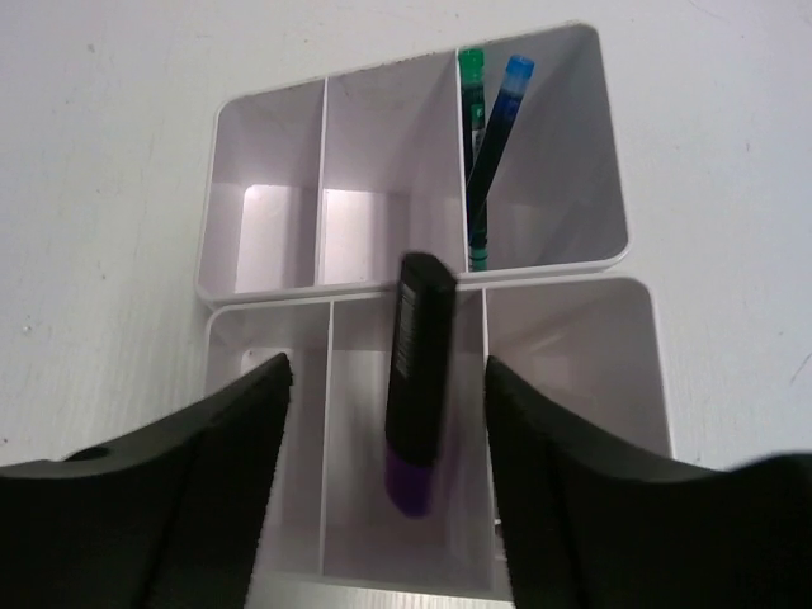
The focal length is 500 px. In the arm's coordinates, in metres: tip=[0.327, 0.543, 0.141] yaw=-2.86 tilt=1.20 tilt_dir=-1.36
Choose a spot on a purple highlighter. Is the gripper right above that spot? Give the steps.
Purple highlighter: at (426, 286)
Going straight down, the gripper lands at: (355, 409)
Error right in the image ≈ 0.009 m
Error up in the image ≈ 0.019 m
Image right, in the arm's axes = (cos(yaw), sin(yaw)) = (cos(-2.86), sin(-2.86)) = (-0.961, -0.278)
Image up, in the arm's axes = (-sin(yaw), cos(yaw)) = (0.278, -0.961)
Move = error right × image right + error up × image up = 0.009 × (-0.961, -0.278) + 0.019 × (0.278, -0.961) = (-0.003, -0.021) m
Goal = tip + move = (0.327, 0.543) + (-0.003, -0.021) = (0.324, 0.522) m
Distance to move = √((-0.003)² + (-0.021)²) = 0.021 m
Lined up (within 0.02 m)? 0.021 ≥ 0.02, so no
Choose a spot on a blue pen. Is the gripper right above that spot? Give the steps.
Blue pen: at (520, 66)
Going straight down, the gripper lands at: (355, 409)
Error right in the image ≈ 0.047 m
Error up in the image ≈ 0.113 m
Image right, in the arm's axes = (cos(yaw), sin(yaw)) = (cos(-2.86), sin(-2.86)) = (-0.961, -0.278)
Image up, in the arm's axes = (-sin(yaw), cos(yaw)) = (0.278, -0.961)
Move = error right × image right + error up × image up = 0.047 × (-0.961, -0.278) + 0.113 × (0.278, -0.961) = (-0.014, -0.122) m
Goal = tip + move = (0.327, 0.543) + (-0.014, -0.122) = (0.313, 0.421) m
Distance to move = √((-0.014)² + (-0.122)²) = 0.123 m
Lined up (within 0.02 m)? 0.123 ≥ 0.02, so no
